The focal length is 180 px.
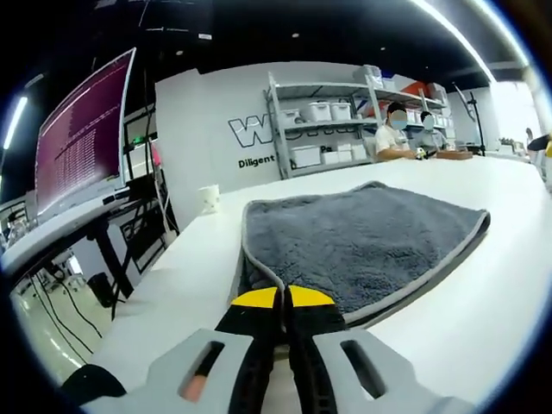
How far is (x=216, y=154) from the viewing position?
2.521 metres

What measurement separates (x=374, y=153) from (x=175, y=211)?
106.87 inches

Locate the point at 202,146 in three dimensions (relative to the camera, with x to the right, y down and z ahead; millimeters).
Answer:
(-1116, -870, 2375)

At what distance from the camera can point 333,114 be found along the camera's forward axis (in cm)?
212.7

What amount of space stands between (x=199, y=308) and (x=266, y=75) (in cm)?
318.0

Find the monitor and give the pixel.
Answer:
(82, 139)

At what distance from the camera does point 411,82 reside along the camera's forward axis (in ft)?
9.503

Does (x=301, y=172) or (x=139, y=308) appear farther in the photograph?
(x=301, y=172)

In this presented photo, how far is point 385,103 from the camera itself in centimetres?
277.9

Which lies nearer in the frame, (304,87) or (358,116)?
(304,87)

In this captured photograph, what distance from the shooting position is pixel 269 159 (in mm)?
2715

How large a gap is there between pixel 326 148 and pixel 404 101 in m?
2.215

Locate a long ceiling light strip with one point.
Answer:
(448,26)

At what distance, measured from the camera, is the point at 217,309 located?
14.5cm

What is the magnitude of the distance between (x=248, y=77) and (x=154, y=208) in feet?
8.076

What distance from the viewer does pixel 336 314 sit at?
7.4 cm

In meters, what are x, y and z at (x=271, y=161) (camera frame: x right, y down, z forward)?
(-0.122, -0.680, 2.728)

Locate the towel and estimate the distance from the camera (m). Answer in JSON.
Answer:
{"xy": [363, 242], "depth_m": 0.201}

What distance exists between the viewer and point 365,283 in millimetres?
138

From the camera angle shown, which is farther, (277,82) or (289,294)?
(277,82)
